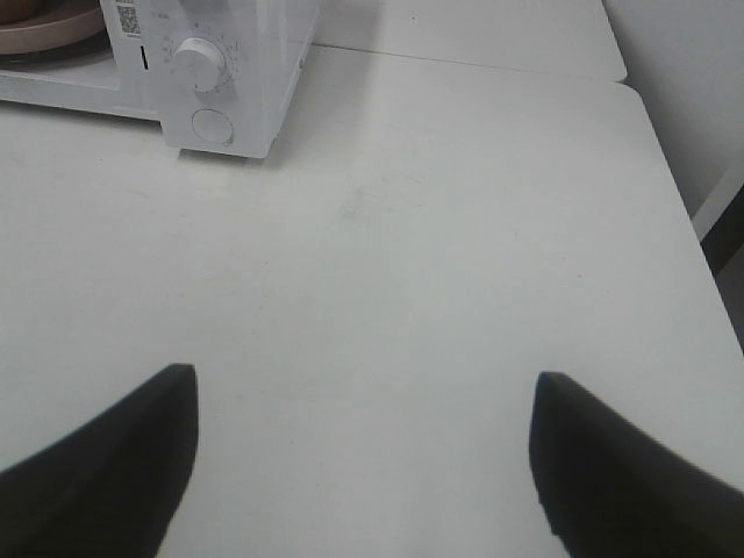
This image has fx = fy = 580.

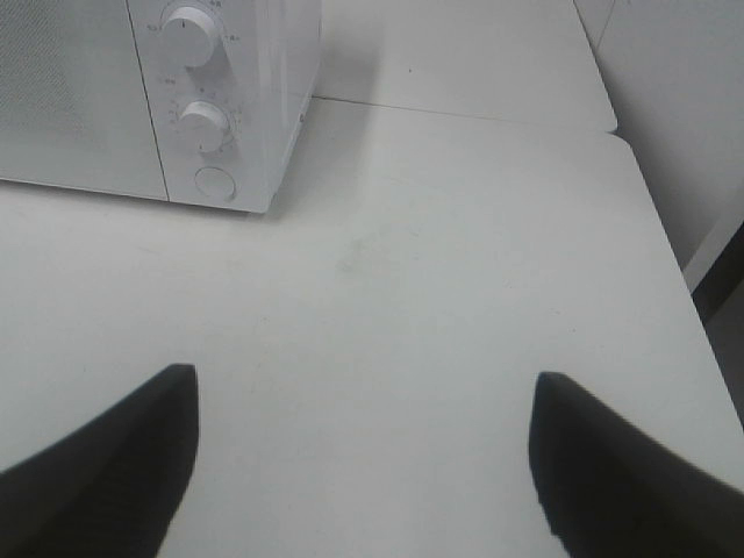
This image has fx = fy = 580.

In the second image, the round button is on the left.
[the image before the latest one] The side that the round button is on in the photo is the left.
